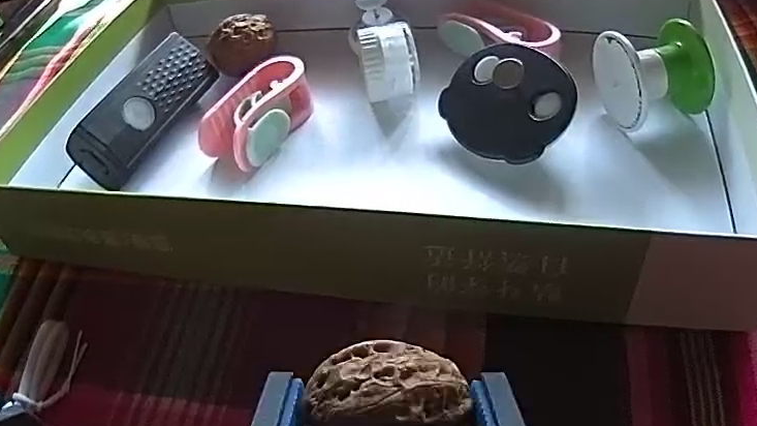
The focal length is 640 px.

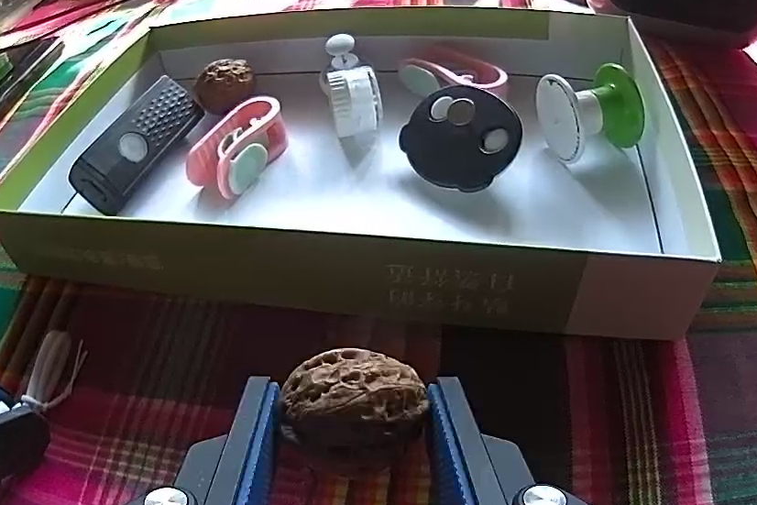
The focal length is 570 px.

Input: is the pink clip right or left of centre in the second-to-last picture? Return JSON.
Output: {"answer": "left"}
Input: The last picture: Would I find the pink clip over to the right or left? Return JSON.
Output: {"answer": "left"}
